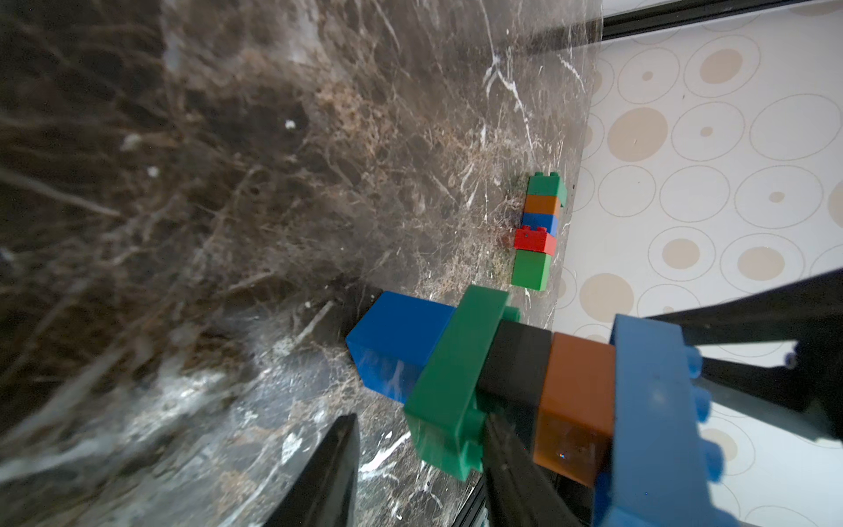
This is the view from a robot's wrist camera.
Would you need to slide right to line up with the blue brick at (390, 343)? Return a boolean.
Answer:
False
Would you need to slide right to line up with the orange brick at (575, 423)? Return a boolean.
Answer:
True
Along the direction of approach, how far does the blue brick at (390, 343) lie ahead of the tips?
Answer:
3.3 cm.
